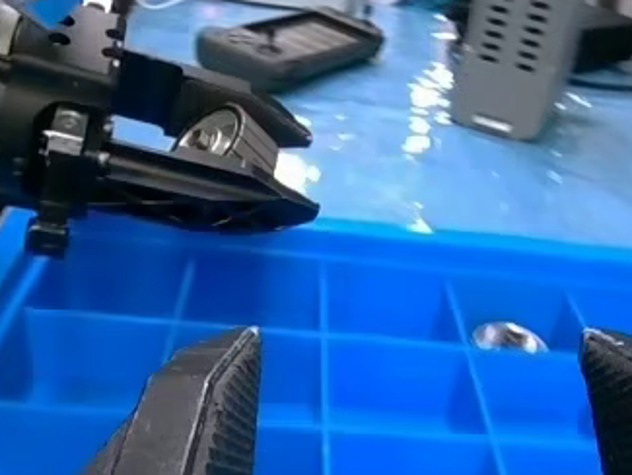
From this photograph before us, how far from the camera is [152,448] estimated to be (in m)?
0.072

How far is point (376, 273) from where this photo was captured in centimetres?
31.0

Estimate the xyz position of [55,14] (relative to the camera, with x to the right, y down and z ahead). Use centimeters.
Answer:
(-7.3, -6.3, 21.9)

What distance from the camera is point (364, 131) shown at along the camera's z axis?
587mm

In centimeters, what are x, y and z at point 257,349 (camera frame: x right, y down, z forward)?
(-0.8, 1.5, 10.1)

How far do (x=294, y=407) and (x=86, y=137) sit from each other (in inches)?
4.51

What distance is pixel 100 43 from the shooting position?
0.250m

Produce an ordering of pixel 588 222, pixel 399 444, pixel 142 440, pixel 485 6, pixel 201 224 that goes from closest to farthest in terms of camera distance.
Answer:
pixel 142 440 → pixel 399 444 → pixel 201 224 → pixel 588 222 → pixel 485 6

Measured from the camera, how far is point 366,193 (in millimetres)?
485

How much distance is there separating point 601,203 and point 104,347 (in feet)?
1.242

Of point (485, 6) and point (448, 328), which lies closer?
point (448, 328)

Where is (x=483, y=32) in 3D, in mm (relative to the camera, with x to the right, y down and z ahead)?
(132, -160, 603)

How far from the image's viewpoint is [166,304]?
308mm

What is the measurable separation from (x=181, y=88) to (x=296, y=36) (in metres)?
0.434

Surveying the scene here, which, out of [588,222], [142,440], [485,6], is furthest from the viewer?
[485,6]

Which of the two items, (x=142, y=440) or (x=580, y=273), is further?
(x=580, y=273)

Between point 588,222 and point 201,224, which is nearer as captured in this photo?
point 201,224

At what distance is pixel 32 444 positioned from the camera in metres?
0.228

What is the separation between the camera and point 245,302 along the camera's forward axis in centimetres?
31.0

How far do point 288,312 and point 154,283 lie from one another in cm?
5.5

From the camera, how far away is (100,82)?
23.8 cm

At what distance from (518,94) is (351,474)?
44.9cm

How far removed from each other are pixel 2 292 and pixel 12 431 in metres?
0.057
